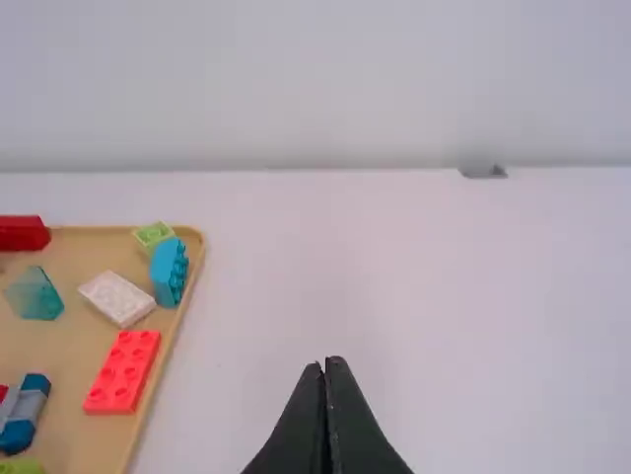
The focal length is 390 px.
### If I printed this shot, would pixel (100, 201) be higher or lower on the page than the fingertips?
Higher

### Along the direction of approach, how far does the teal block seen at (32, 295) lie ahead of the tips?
~18.8 centimeters

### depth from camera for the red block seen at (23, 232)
~38.2 centimeters

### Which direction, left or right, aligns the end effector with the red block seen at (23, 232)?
Left

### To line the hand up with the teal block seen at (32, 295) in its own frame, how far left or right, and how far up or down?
Left by 23.8 centimeters, down by 10.4 centimeters

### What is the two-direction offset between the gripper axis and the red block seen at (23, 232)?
Left by 30.2 centimeters, down by 8.8 centimeters

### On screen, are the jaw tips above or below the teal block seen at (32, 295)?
Below

